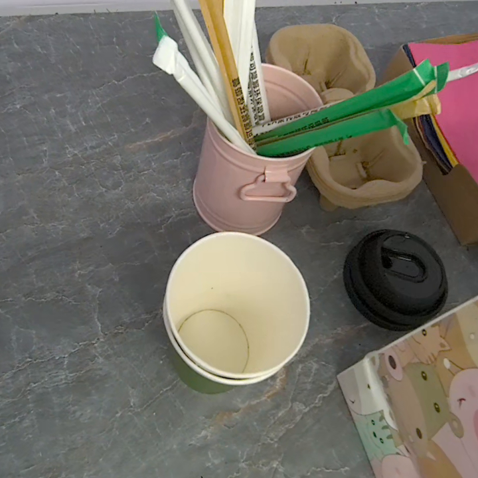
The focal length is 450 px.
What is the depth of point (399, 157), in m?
0.428
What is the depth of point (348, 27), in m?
0.578
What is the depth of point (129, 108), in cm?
48.7
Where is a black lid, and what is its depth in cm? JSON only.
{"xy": [395, 279], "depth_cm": 39.4}
